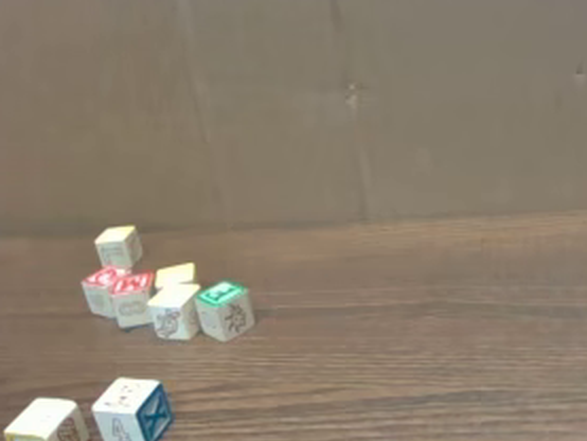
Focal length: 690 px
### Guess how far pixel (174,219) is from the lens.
I'd estimate 28.5 inches.

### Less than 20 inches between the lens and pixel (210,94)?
no

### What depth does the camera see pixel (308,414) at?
Its depth is about 16.0 inches.

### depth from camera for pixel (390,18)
Around 22.5 inches.

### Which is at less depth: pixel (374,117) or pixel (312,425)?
Pixel (312,425) is nearer.

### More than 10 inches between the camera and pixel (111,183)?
yes

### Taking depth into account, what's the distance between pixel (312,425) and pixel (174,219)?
14.8 inches or so.

